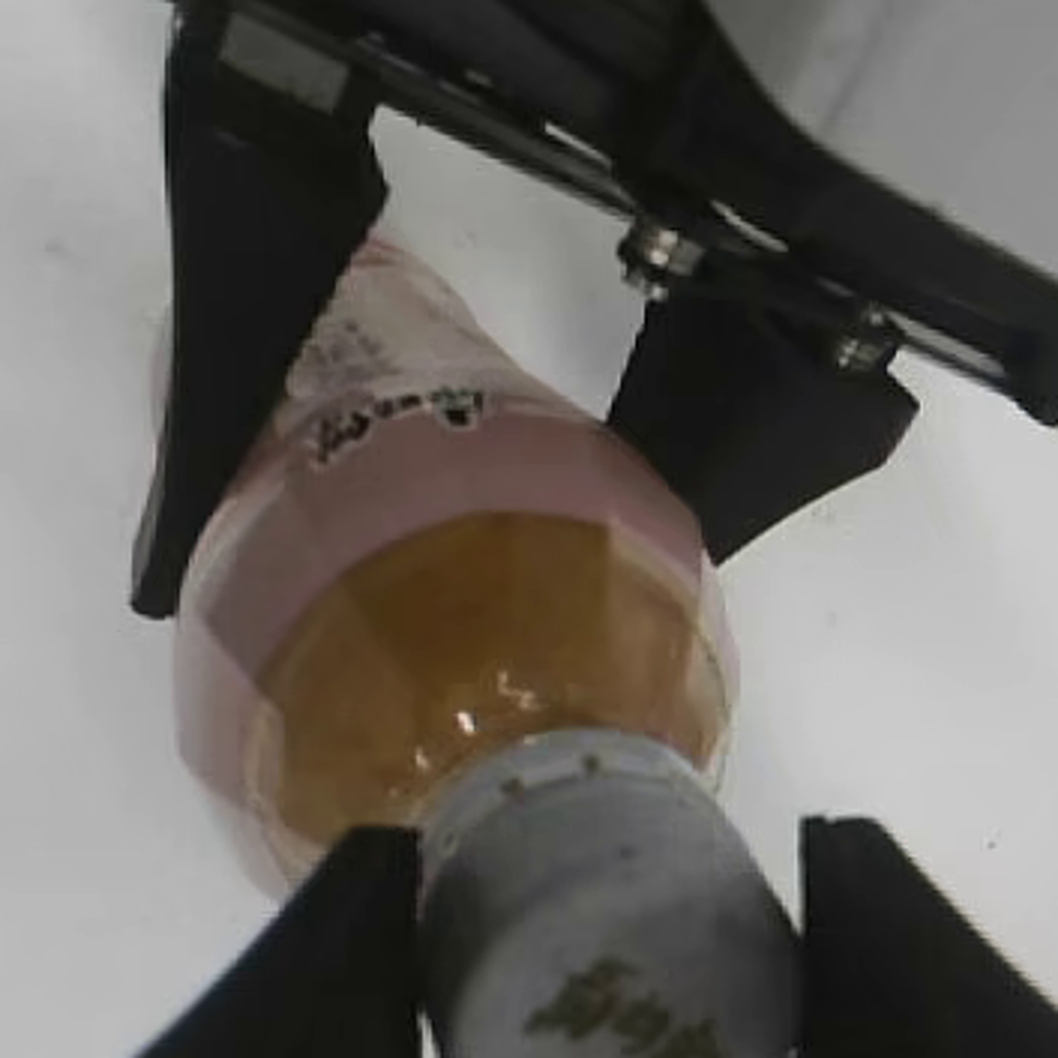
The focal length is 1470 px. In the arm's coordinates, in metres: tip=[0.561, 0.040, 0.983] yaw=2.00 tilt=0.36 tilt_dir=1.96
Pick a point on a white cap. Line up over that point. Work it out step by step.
White cap: pixel (612, 999)
Going straight down, the gripper lands at: (613, 937)
Offset right in the image ≈ -0.006 m
Offset up in the image ≈ 0.005 m (measured parallel to the ground, though from here the point appears below the landing spot)
Image right, in the arm's axes = (cos(yaw), sin(yaw)) = (cos(2.00), sin(2.00)) = (-0.416, 0.909)
Image up, in the arm's axes = (-sin(yaw), cos(yaw)) = (-0.909, -0.416)
Move = offset right * image right + offset up * image up = -0.006 * (-0.416, 0.909) + 0.005 * (-0.909, -0.416) = (-0.002, -0.008) m
Goal = tip + move = (0.561, 0.040) + (-0.002, -0.008) = (0.559, 0.032) m
Length of the move = sqrt((-0.002)^2 + (-0.008)^2) = 0.008 m
Lined up before moving (within 0.02 m)? 0.008 < 0.02, so yes
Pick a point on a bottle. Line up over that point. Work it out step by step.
Bottle: pixel (475, 606)
Going straight down, the gripper lands at: (613, 937)
Offset right in the image ≈ -0.004 m
Offset up in the image ≈ 0.020 m
Image right, in the arm's axes = (cos(yaw), sin(yaw)) = (cos(2.00), sin(2.00)) = (-0.416, 0.909)
Image up, in the arm's axes = (-sin(yaw), cos(yaw)) = (-0.909, -0.416)
Move = offset right * image right + offset up * image up = -0.004 * (-0.416, 0.909) + 0.020 * (-0.909, -0.416) = (-0.017, -0.012) m
Goal = tip + move = (0.561, 0.040) + (-0.017, -0.012) = (0.544, 0.028) m
Length of the move = sqrt((-0.017)^2 + (-0.012)^2) = 0.021 m
Lined up before moving (within 0.02 m)? 0.021 >= 0.02, so no
